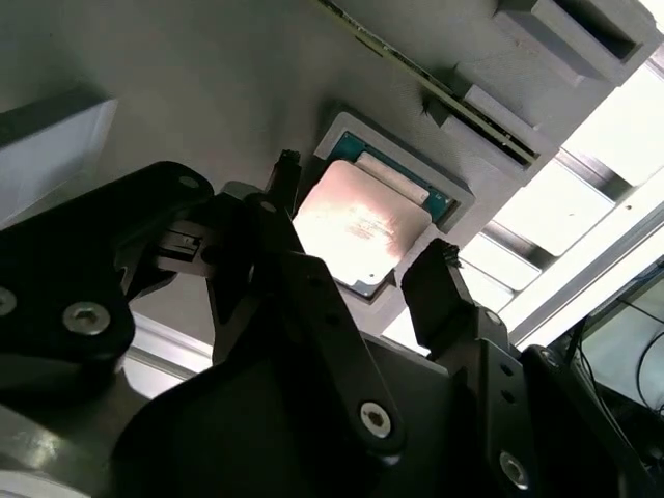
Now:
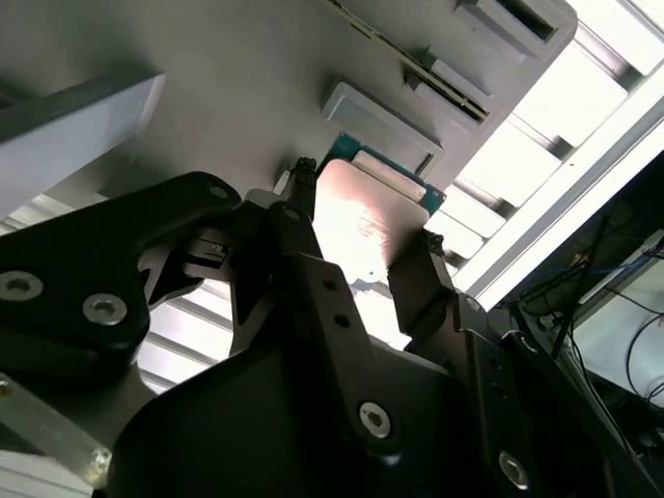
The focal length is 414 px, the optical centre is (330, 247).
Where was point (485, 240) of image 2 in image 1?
[515, 292]
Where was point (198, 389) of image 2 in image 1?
on the gripper
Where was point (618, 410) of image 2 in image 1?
[626, 421]
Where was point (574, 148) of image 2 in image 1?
[633, 187]
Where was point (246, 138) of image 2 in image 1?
[223, 177]
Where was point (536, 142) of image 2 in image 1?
[583, 178]
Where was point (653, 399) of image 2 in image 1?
[663, 412]
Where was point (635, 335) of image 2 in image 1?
[646, 347]
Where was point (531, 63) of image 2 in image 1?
[594, 86]
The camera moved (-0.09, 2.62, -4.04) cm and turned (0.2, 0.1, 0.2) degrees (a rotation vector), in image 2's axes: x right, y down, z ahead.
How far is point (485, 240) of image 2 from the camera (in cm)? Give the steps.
Same point in image 1: (515, 292)
Lens distortion: small
Without the rotation = (515, 292) rotated by (-0.2, -0.1, -0.2) degrees = (514, 293)
Shift in y = 293 - 240 = 53 px
Pixels from centre = 293 - 247 = 46 px
Depth = (focal length * move down - pixels from centre * move ahead) / shift = (414 * 2.62 - 46 * (-4.04)) / 53 = (1084.68 - (-185.84)) / 53 = 1270.52 / 53 = 24.0 cm
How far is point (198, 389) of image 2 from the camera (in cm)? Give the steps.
Same point in image 1: it moves with the camera, so can't triangulate
Depth ≈ 6.4 cm
